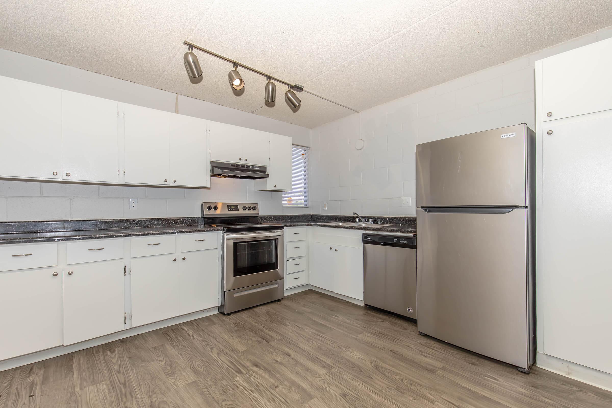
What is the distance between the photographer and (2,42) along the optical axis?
2.32 meters

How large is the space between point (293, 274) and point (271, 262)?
1.41 ft

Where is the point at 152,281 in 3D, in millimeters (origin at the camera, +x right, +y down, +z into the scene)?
(-1396, 708, 2562)

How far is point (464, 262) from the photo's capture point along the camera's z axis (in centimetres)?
216

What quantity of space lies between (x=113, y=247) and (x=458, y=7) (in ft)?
10.5

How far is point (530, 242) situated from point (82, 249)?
333 centimetres

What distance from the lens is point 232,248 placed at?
119 inches

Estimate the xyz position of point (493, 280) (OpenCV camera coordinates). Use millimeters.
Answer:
(1348, 550, 2023)

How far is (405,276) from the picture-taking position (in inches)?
107

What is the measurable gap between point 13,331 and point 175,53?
2449mm

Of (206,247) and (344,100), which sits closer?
(206,247)

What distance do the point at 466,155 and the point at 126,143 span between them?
299 cm

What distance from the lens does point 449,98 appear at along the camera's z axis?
3.08 meters

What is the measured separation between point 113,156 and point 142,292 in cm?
127

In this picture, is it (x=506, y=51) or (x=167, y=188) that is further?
(x=167, y=188)

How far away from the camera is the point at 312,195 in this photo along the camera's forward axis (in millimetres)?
4797

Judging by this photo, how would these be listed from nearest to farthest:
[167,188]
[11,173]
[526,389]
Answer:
[526,389] < [11,173] < [167,188]

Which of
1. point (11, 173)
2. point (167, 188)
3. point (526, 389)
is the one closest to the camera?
point (526, 389)

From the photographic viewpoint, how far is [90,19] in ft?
6.72

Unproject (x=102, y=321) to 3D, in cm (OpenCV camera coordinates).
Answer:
(-166, 96, 230)

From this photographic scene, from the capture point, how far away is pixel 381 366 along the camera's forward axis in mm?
2016

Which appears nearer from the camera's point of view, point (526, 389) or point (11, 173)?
point (526, 389)

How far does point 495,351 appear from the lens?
2.02 metres
